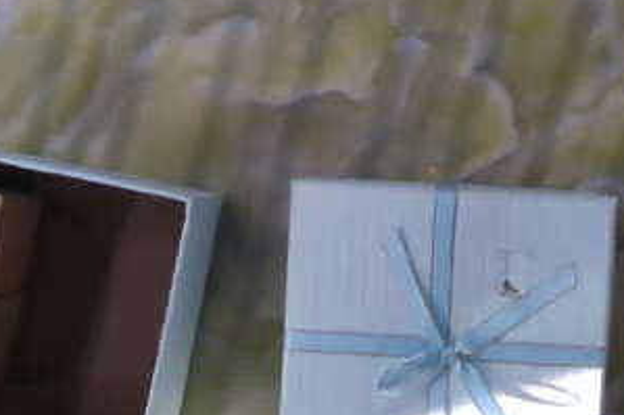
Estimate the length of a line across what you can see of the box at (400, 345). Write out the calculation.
True span ≈ 13.9 cm
Edges: (287, 338), (604, 358)
Apparent span = √((604 − 287)² + (358 − 338)²) = 318 px
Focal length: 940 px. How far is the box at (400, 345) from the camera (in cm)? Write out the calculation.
Distance = focal length × true span ÷ apparent span = 940 × 13.9 ÷ 318 = 41.1 cm
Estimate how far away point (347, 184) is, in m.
0.411
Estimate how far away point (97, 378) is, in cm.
44.8
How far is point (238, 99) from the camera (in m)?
0.438
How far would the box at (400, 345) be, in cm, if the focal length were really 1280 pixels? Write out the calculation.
Distance = focal length × true span ÷ apparent span = 1280 × 13.9 ÷ 318 = 55.9 cm
